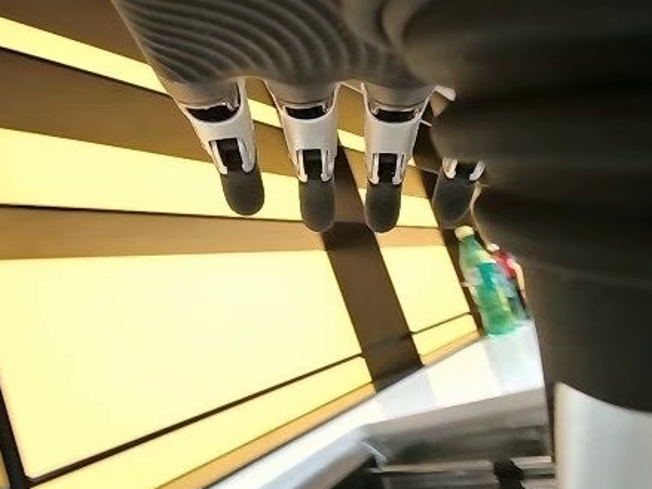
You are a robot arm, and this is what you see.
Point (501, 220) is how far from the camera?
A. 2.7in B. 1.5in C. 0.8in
A

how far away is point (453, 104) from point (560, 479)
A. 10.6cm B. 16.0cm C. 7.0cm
C

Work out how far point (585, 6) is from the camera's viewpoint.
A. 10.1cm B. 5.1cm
B

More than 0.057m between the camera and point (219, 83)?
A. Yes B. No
A

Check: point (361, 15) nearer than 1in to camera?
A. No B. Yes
A

